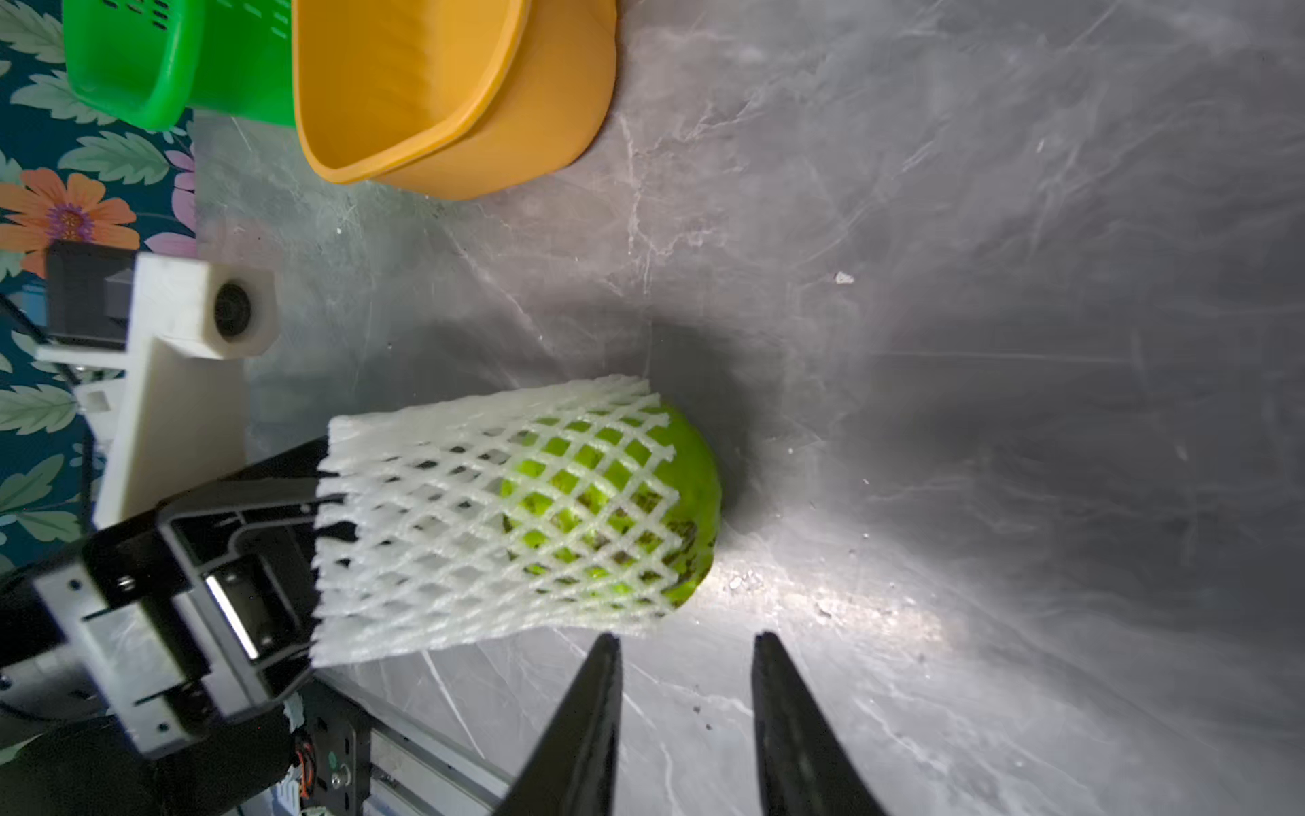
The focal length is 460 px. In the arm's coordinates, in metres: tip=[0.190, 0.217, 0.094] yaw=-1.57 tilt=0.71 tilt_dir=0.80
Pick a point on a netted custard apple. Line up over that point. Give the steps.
Netted custard apple: at (643, 496)
Spot straight below the gripper: (798, 545)
Error right in the picture ≈ -0.028 m
Error up in the picture ≈ 0.023 m
Picture right, in the arm's axes = (cos(yaw), sin(yaw)) = (cos(-1.57), sin(-1.57)) = (0.001, -1.000)
Picture up, in the arm's axes = (-sin(yaw), cos(yaw)) = (1.000, 0.001)
Move = error right × picture right + error up × picture up = -0.028 × (0.001, -1.000) + 0.023 × (1.000, 0.001) = (0.023, 0.028) m
Target = tip + move = (0.190, 0.217) + (0.023, 0.028) = (0.213, 0.245) m
Length of the move = √(0.023² + 0.028²) = 0.036 m
Lined up to begin with (within 0.02 m)? 0.036 ≥ 0.02, so no
